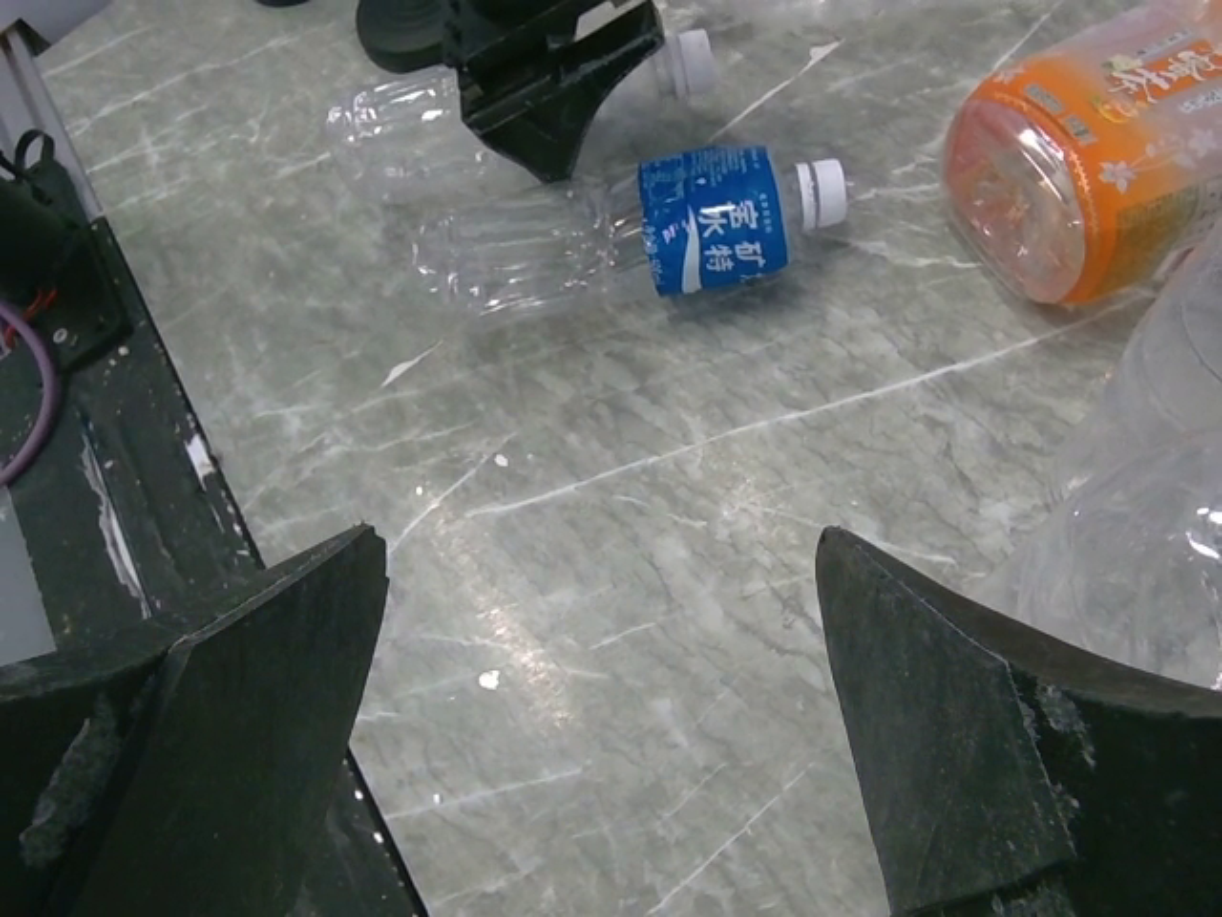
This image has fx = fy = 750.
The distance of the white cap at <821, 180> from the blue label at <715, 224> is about 5.6cm.
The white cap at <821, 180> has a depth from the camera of 34.6cm.
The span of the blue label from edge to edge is 6.2cm.
